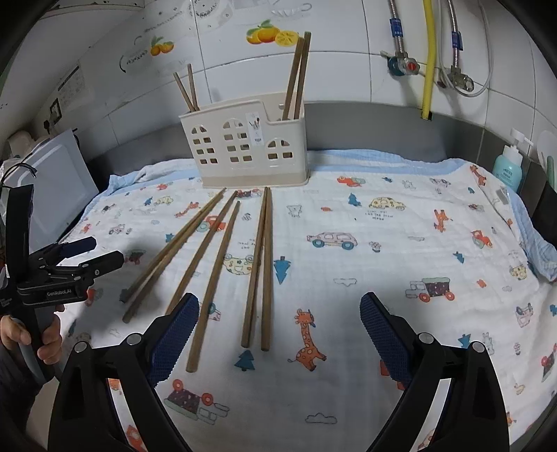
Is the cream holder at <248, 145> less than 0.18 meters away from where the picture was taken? No.
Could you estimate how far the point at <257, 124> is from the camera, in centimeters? 27 centimeters.
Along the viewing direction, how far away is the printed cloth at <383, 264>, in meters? 0.20 meters.
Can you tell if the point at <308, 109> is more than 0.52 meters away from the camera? No.
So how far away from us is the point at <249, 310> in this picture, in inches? 7 inches.
